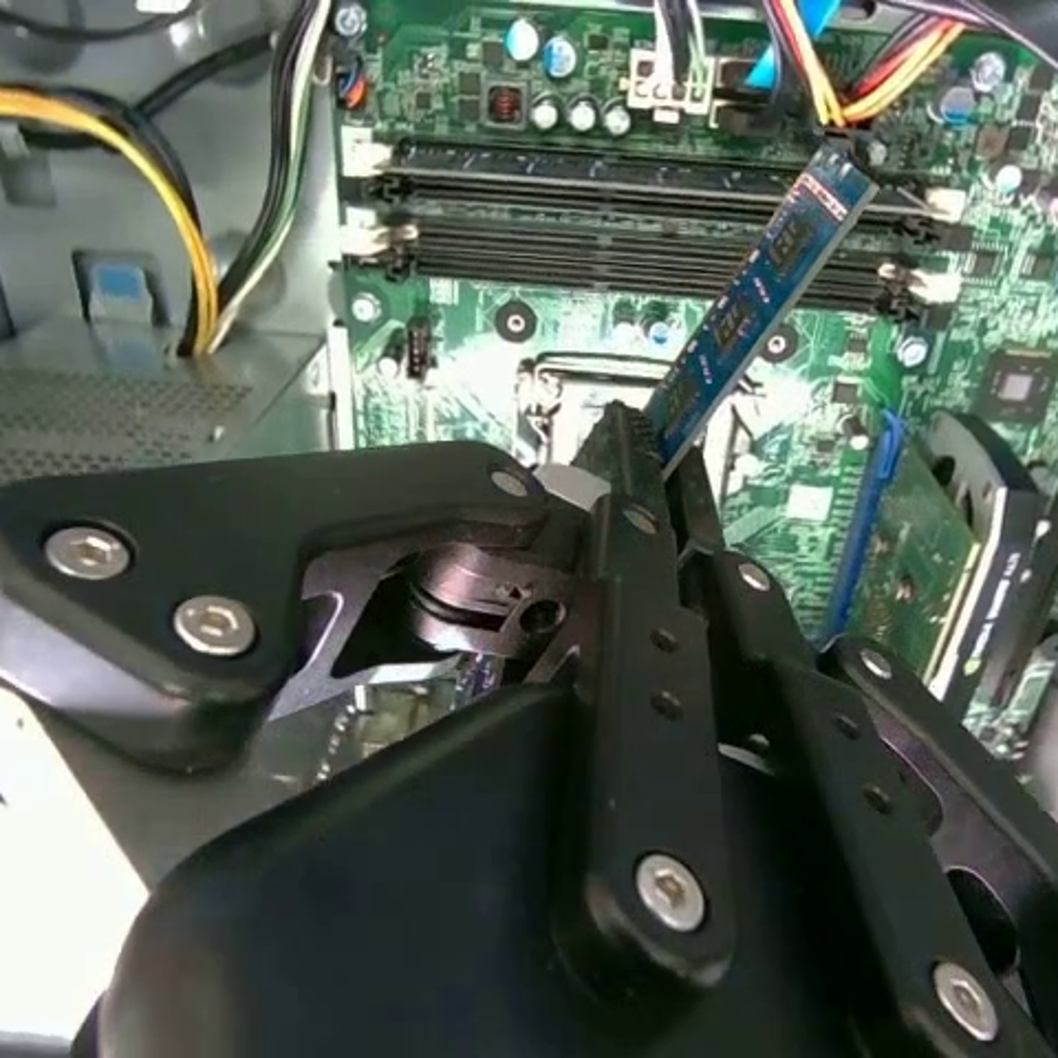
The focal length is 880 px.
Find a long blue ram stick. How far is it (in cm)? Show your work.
Location: (823, 208)
Edges: (659, 448), (850, 164)
Span in the image = √((850 - 659)² + (448 - 164)²) = 342 px
Actual span ≈ 5.6 cm
Distance = focal length · actual span / span in the image = 880 · 5.6 / 342 = 14.4 cm
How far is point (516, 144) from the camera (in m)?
0.222
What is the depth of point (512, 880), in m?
0.068
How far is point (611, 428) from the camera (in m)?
0.159
